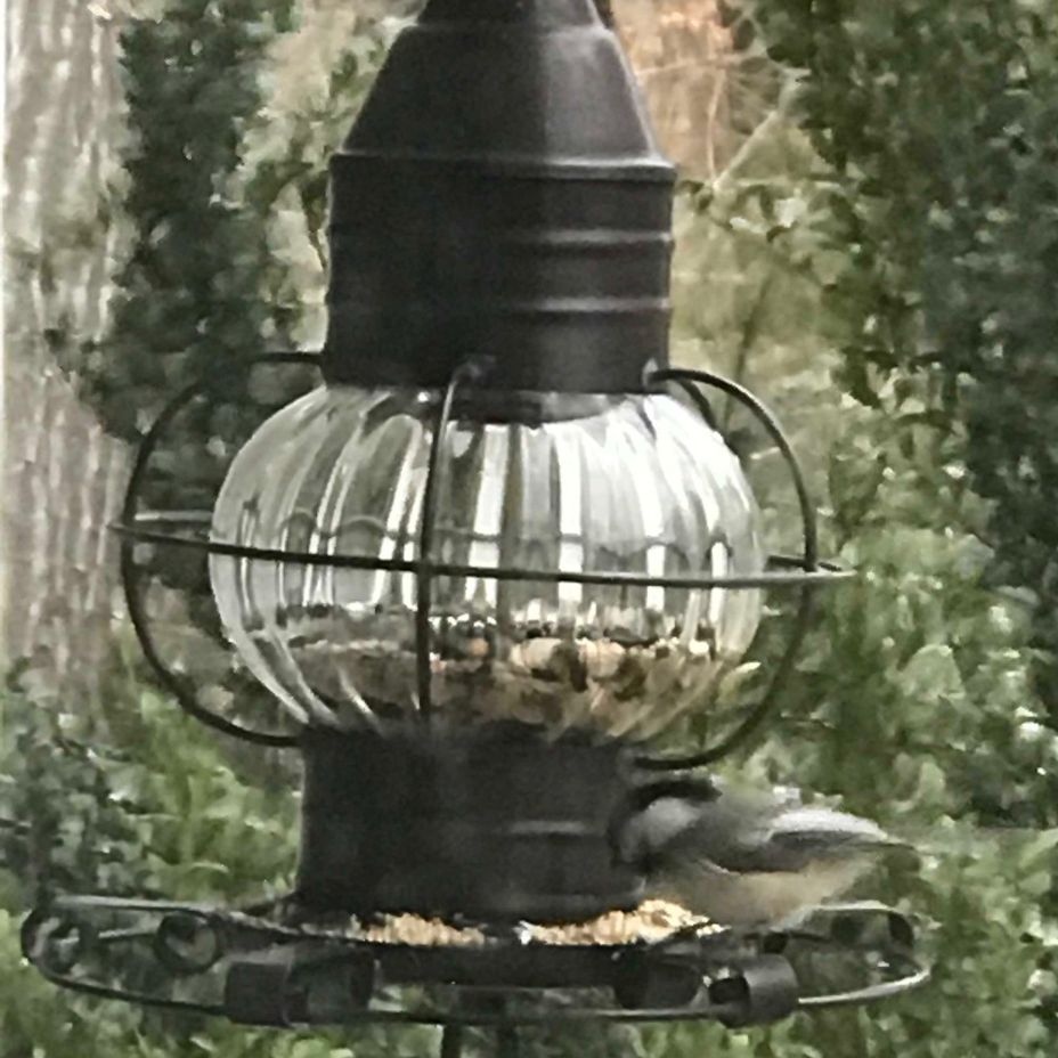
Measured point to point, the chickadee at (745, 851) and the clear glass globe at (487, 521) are 14.2 centimetres apart.
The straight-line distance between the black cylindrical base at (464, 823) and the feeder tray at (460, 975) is 6.3 centimetres.
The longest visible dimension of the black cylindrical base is 10.0 centimetres.
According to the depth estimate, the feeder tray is 104.6 centimetres from the camera.
